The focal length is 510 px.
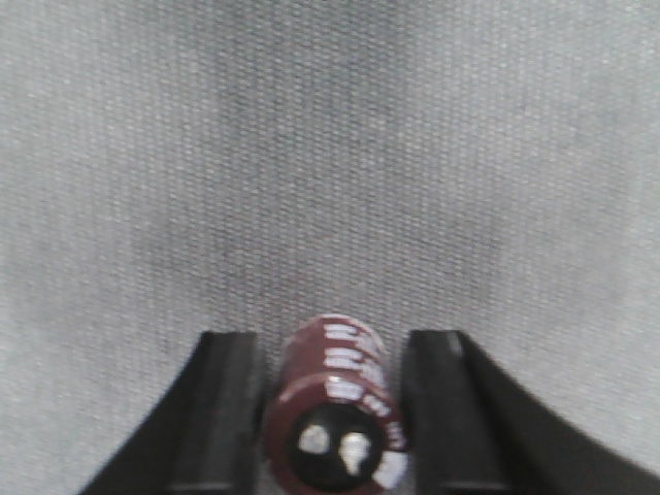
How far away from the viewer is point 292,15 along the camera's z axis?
0.120 m

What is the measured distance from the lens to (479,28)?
0.401 ft

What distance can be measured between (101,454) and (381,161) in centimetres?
10.6

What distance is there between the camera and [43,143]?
4.85 inches

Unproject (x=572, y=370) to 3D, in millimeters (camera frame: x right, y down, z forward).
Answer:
(65, 37, 136)

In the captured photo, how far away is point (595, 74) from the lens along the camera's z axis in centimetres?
12.5

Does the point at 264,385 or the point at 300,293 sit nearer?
the point at 264,385

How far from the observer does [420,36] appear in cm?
12.2

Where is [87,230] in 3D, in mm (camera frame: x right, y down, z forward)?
(-59, 0, 127)

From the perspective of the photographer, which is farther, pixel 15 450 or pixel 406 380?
pixel 15 450

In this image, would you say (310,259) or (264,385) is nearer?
(264,385)

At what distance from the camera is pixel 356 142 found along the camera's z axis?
0.412 ft

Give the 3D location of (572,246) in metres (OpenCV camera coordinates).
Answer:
(0.063, 0.004, 0.132)

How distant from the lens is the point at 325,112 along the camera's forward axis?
0.407 feet

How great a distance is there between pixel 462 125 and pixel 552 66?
0.025 metres

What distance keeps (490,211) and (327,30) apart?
60 millimetres

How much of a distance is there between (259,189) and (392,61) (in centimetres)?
4.5

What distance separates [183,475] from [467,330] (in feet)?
0.279

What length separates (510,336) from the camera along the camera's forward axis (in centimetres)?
13.4

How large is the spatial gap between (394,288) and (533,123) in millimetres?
53

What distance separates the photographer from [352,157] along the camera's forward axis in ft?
0.413
